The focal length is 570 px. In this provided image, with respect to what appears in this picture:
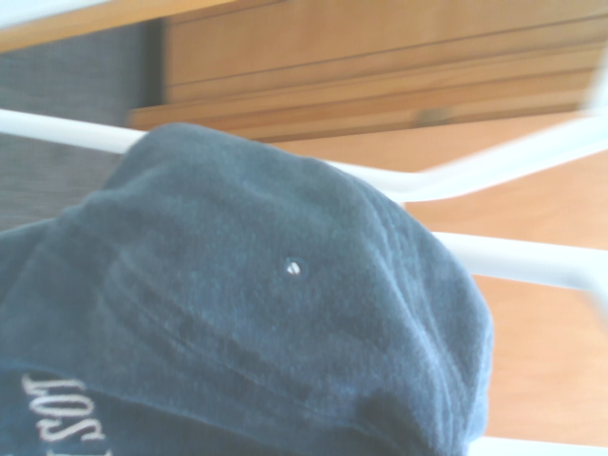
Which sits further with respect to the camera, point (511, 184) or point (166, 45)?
point (166, 45)

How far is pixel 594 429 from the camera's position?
1.349m

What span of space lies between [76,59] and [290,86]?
0.643m

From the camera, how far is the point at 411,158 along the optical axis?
1.525 metres

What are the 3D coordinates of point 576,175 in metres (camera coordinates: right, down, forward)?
(0.639, -0.112, 1.372)

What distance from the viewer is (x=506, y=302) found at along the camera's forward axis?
57.57 inches

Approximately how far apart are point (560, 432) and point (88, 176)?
1480mm

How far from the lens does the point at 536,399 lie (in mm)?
1420

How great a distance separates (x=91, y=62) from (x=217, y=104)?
0.400 meters

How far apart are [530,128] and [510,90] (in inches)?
4.61

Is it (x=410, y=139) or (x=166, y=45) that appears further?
(x=166, y=45)

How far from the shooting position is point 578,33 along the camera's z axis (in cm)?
140.6

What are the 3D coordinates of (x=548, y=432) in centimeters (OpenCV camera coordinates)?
(58.6, 50.7, 140.2)

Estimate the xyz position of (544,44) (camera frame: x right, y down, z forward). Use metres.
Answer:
(0.589, -0.439, 1.430)

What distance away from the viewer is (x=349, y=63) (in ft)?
5.352

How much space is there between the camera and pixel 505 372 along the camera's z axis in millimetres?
1458

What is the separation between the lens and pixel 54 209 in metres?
1.678

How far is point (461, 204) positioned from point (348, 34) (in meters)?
0.581

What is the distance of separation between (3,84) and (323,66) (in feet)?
2.820

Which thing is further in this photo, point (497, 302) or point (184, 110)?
point (184, 110)

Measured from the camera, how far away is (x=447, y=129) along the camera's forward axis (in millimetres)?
1489
